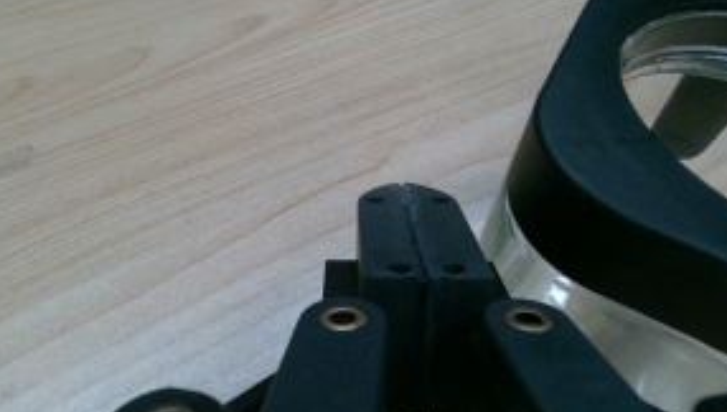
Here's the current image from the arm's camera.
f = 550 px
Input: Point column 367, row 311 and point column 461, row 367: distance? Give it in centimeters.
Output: 1.9
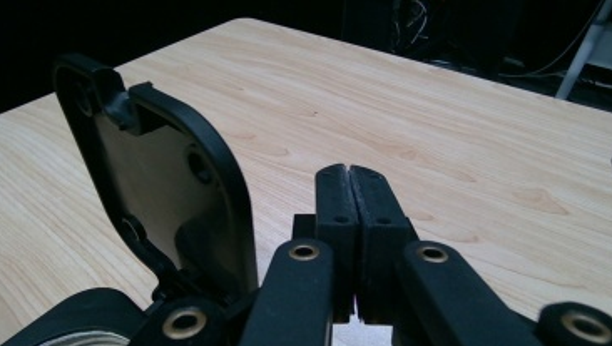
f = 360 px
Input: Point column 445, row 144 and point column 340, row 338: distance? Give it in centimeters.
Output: 20.4
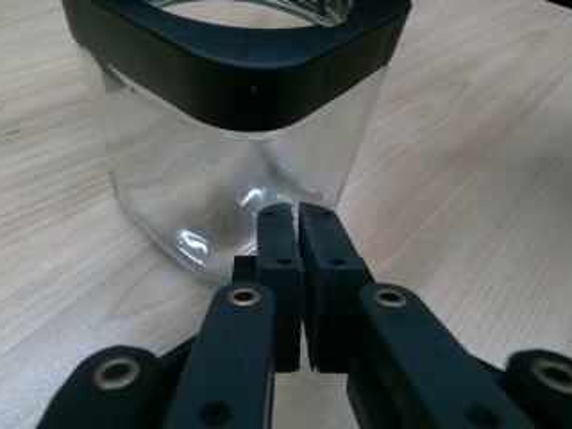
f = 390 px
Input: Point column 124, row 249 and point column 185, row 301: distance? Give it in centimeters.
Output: 4.3
